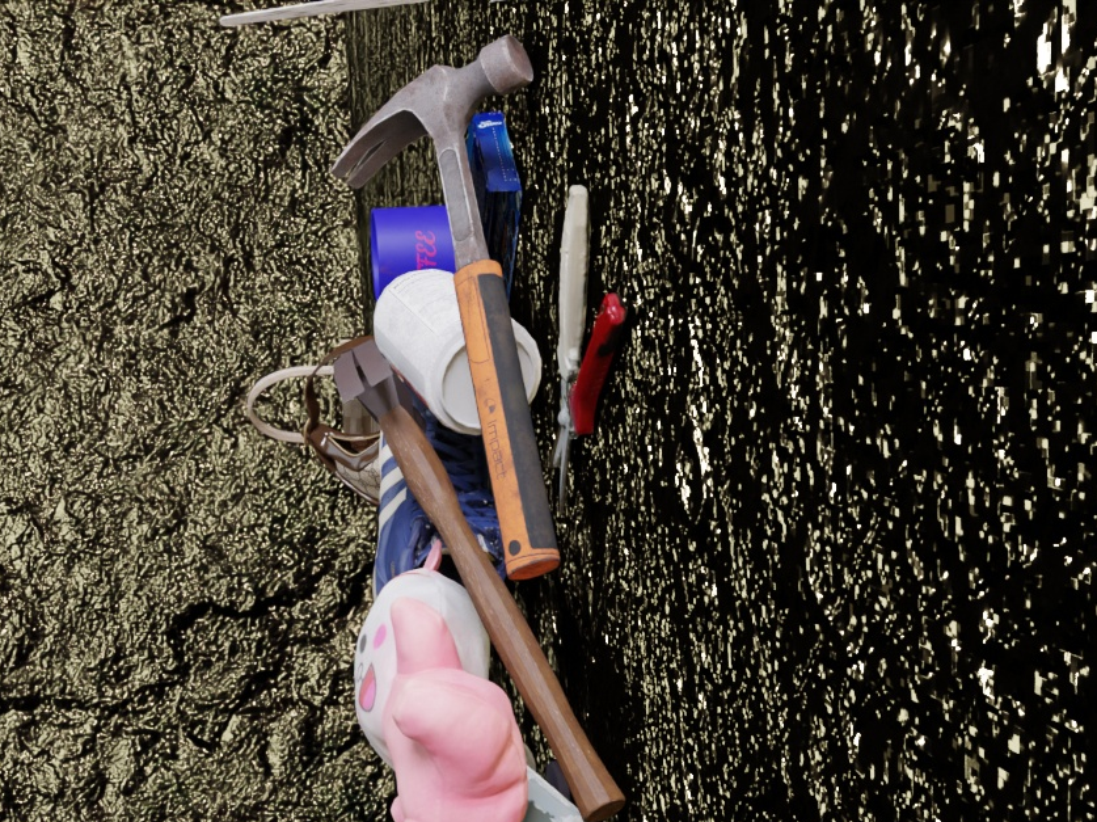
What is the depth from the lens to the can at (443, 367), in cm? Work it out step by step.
Edges: (420, 270), (530, 402)
Physical size parallel to the image plane ≈ 11.4 cm
Apparent size = √((530 − 420)² + (402 − 270)²) = 172 px
Focal length ≈ 1200 px
Distance = focal length × physical size / apparent size = 1200 × 11.4 / 172 = 79.5 cm
